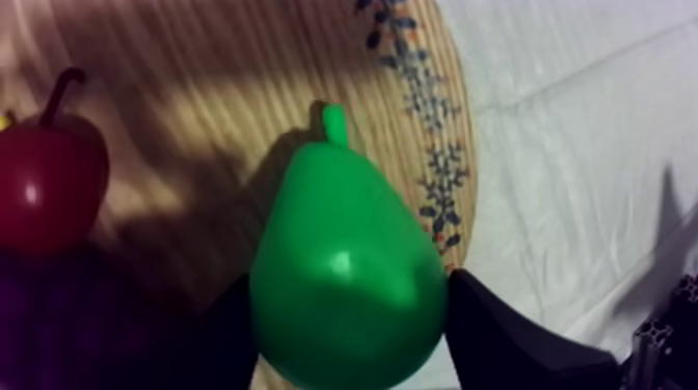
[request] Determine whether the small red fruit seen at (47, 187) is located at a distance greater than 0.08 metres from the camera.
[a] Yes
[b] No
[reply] a
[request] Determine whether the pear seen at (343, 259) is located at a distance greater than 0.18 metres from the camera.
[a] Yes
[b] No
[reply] b
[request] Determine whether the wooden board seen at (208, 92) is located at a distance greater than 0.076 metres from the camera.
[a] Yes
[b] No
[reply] a
